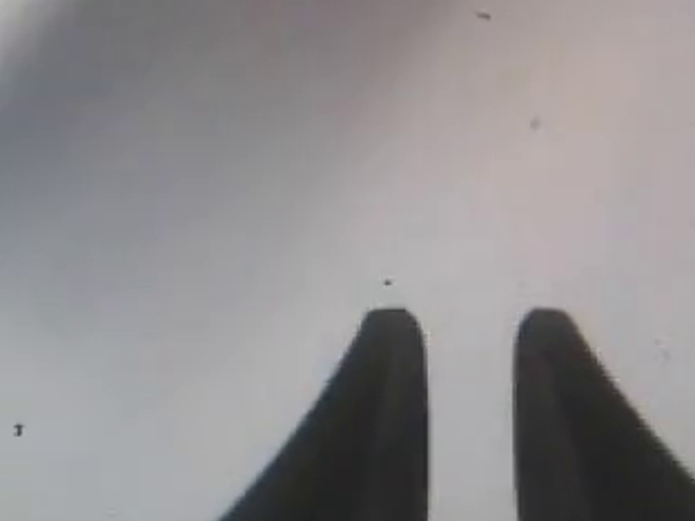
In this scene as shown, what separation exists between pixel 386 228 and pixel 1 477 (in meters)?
0.12

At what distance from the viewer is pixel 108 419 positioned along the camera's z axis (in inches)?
11.95

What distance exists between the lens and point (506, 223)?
0.965 ft

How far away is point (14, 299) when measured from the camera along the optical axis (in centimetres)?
31.9

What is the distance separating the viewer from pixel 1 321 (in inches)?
12.53

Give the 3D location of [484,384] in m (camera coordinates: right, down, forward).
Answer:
(0.035, 0.032, 0.284)

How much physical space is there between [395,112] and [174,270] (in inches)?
2.95

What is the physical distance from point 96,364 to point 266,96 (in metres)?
0.09

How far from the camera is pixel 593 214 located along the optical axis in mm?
290

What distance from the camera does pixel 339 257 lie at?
301mm

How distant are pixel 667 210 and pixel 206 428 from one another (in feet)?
0.44

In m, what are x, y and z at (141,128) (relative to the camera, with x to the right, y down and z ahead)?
(-0.060, -0.039, 0.325)

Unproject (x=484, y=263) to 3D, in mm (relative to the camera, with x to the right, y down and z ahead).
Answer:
(37, 1, 293)

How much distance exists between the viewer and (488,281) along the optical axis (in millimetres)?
291

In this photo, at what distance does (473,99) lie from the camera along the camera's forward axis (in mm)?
305

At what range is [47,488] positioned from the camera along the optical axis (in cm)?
30.2

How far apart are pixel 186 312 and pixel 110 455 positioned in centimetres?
4.1
